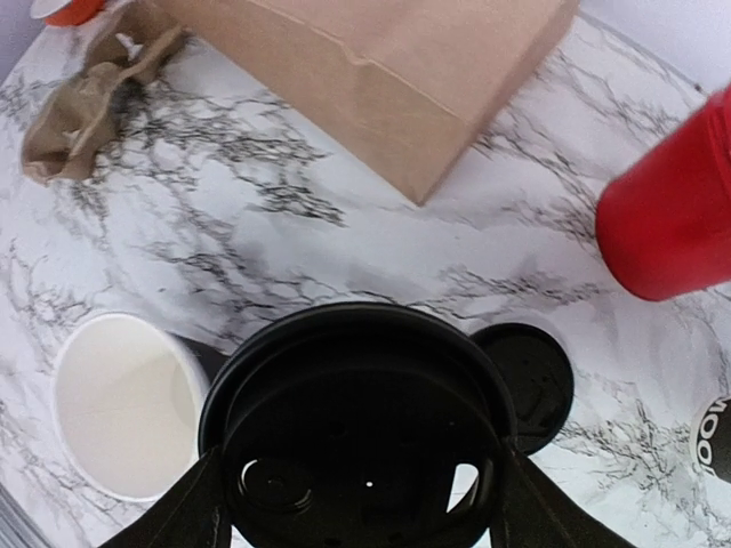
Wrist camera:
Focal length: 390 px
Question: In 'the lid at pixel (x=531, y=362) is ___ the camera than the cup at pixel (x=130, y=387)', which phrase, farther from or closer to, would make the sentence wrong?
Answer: closer to

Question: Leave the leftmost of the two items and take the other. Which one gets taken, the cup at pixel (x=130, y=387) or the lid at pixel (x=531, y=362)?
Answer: the lid

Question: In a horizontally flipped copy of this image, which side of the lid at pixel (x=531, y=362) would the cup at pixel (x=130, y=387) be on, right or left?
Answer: right

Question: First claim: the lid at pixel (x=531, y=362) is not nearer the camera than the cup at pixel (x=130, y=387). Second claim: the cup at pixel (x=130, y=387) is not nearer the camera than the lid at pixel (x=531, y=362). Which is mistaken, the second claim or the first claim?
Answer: the second claim

